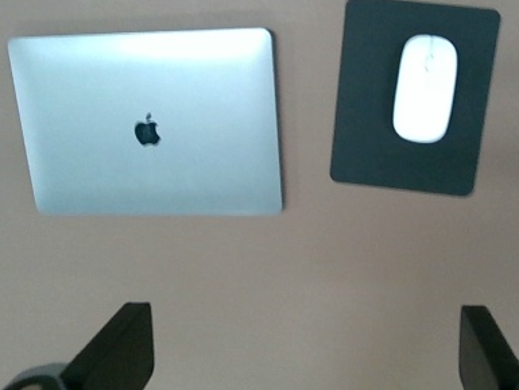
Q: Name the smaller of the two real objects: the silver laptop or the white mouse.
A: The white mouse
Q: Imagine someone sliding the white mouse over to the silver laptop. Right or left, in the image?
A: Left
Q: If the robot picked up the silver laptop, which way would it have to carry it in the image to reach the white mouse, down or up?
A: Up
